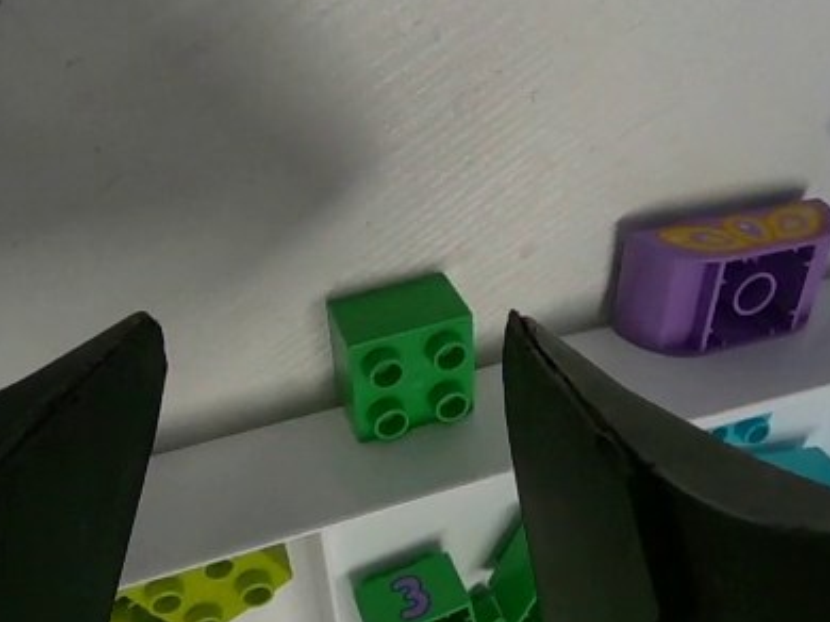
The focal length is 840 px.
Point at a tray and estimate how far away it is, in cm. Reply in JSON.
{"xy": [262, 465], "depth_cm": 20.7}
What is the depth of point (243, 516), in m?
0.194
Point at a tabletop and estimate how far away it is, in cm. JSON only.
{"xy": [113, 30], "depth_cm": 16.0}
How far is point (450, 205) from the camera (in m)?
0.205
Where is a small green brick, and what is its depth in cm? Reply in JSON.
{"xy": [399, 361], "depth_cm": 19.5}
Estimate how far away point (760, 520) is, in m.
0.056
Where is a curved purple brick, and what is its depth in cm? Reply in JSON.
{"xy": [726, 273], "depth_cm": 22.3}
